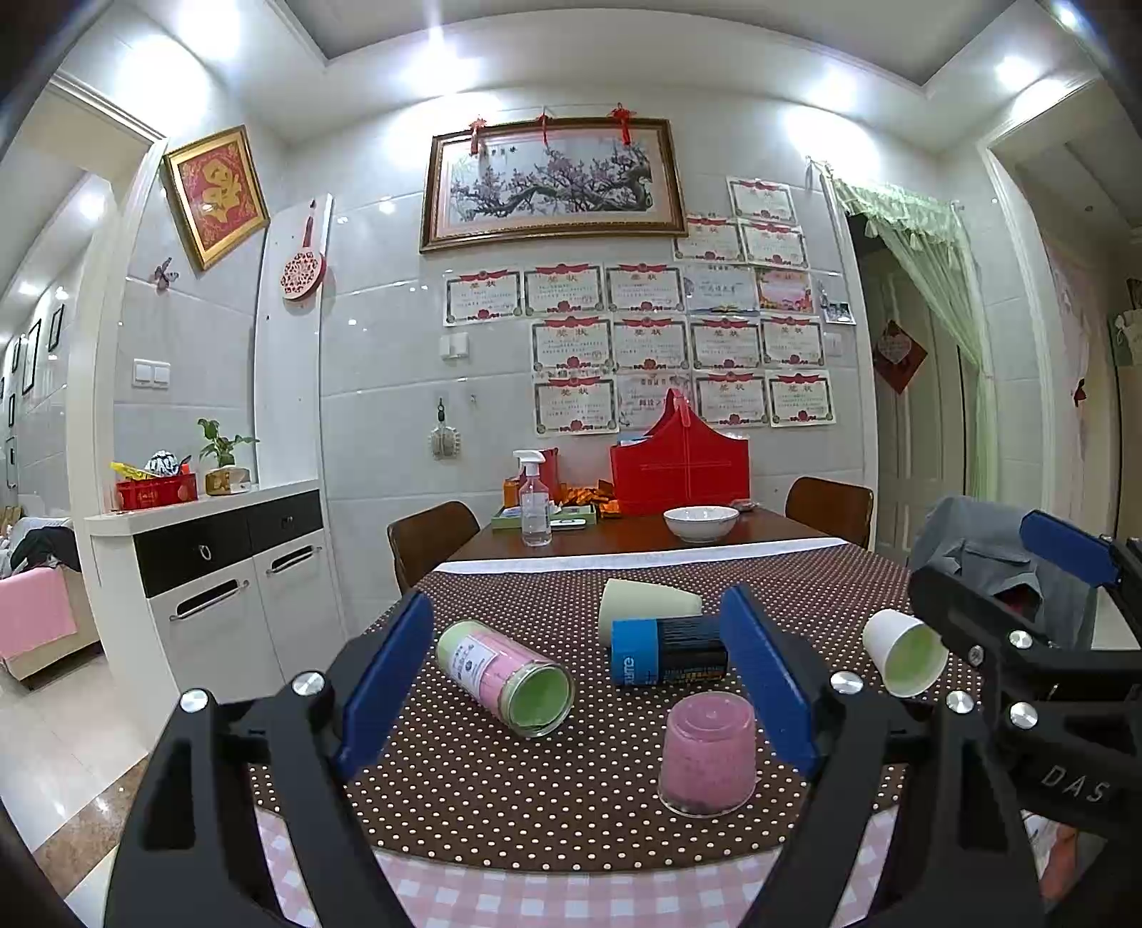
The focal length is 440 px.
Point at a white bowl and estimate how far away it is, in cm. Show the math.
Location: (696, 523)
Endpoints: (666, 524), (734, 524)
Size in the image = 734 - 666 = 68 px
Real size ≈ 14.9 cm
Distance from the camera = focal length · real size / size in the image = 440 · 14.9 / 68 = 96.4 cm
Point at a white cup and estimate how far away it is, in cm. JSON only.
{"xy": [910, 655], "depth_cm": 29.9}
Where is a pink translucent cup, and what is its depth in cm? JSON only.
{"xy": [707, 778], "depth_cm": 21.4}
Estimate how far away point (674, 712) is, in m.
0.248
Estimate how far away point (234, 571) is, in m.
0.957
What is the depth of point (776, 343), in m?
1.440
